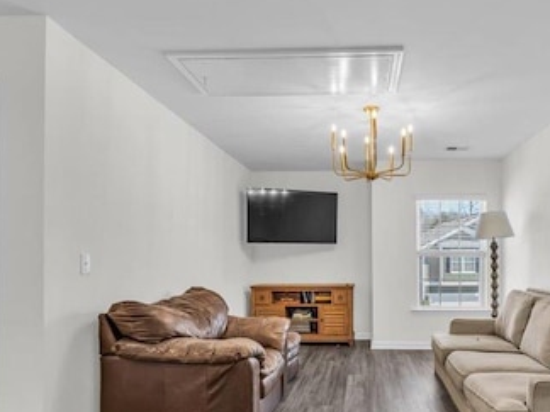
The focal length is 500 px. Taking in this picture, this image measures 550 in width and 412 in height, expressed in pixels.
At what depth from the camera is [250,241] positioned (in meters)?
6.98

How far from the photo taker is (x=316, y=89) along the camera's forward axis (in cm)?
356

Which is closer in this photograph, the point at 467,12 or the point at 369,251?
the point at 467,12

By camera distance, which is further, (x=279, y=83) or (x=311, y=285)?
(x=311, y=285)

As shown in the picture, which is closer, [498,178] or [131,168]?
[131,168]

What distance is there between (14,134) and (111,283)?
3.51 feet

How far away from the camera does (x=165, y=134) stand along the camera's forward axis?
439 cm

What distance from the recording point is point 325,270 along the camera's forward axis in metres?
7.16

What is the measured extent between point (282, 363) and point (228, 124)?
2242 mm

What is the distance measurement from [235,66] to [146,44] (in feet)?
1.67

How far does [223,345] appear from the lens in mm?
3164

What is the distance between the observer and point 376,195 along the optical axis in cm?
648

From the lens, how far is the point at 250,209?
276 inches

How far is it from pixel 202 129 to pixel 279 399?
8.69 feet

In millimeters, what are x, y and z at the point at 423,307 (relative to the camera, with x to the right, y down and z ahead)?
(1938, 1323, 6179)

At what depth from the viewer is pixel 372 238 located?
6.43m

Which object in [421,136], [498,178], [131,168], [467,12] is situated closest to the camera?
[467,12]

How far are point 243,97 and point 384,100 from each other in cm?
109

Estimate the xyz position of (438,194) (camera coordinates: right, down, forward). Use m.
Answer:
(2.14, -0.15, 6.28)

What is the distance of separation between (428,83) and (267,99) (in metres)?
1.25

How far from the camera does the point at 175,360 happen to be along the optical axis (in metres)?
3.08

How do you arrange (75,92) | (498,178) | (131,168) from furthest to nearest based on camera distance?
(498,178) → (131,168) → (75,92)

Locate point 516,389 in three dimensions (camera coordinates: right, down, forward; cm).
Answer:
(139, 105, 262)
